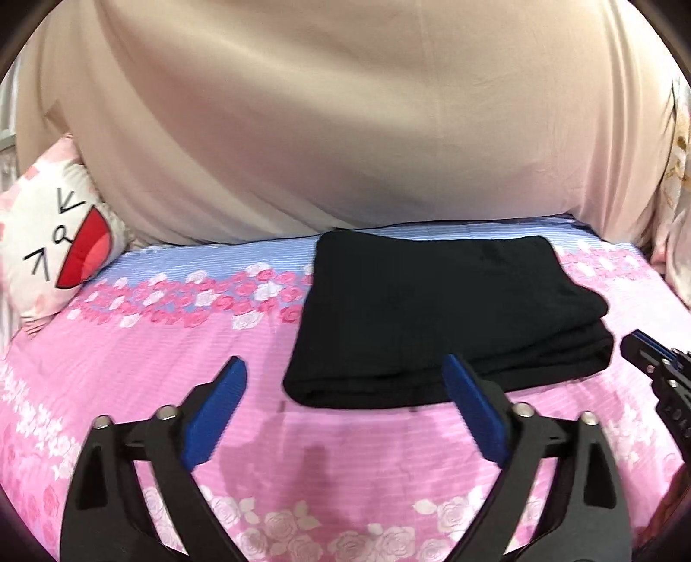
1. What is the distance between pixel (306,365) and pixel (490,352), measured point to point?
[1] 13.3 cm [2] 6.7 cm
1
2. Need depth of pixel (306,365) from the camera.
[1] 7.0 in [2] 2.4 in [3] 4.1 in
1
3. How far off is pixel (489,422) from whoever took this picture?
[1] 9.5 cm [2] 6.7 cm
2
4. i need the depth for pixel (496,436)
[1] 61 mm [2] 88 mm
1
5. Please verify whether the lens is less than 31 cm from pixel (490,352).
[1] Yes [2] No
1
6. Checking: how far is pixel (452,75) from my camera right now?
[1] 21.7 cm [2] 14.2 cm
1
